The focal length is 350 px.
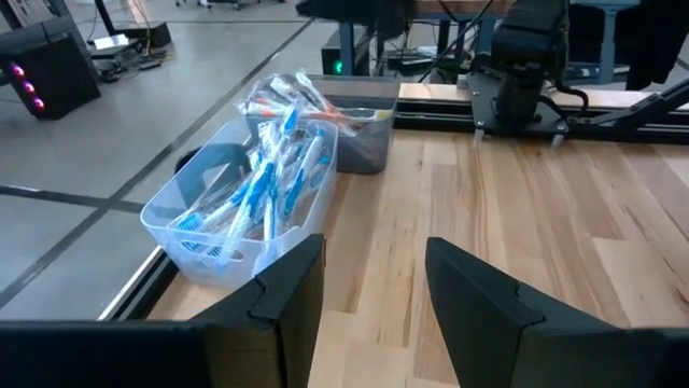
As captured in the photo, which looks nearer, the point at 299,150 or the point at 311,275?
the point at 311,275

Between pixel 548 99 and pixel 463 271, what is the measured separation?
527 mm

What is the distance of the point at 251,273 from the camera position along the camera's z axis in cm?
30.3

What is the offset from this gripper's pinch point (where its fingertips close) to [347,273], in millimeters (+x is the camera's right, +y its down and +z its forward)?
(-10, 55, 229)

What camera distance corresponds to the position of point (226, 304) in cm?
6.5

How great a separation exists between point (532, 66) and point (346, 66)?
1216 millimetres

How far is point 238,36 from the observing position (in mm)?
4280

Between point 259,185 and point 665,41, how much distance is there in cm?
190.3

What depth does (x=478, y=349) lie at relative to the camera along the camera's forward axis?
74mm

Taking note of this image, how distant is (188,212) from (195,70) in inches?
141.28

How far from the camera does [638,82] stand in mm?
1562

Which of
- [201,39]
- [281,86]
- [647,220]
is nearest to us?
[647,220]

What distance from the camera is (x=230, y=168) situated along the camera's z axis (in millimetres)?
435

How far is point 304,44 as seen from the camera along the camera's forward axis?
3.795 m

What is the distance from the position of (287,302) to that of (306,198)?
0.314m

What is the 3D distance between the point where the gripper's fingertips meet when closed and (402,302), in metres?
0.218

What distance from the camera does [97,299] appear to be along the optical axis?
1.355 m

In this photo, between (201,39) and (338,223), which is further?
(201,39)

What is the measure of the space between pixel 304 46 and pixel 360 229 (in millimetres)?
3788

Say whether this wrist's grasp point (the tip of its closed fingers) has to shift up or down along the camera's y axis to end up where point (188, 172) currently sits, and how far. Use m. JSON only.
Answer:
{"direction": "up", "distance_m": 0.044}

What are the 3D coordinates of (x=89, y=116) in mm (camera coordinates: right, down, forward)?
(-2008, -624, 2699)

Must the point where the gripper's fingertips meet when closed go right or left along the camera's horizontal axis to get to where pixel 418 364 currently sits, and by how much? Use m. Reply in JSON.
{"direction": "right", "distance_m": 0.045}

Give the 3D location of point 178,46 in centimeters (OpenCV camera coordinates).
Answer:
(-194.8, -173.2, 400.0)

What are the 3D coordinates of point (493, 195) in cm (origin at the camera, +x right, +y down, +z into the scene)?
(17.6, -0.1, 41.6)

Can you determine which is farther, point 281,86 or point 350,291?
point 281,86

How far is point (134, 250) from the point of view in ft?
5.079

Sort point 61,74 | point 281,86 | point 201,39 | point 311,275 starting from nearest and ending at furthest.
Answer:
point 311,275 < point 281,86 < point 61,74 < point 201,39
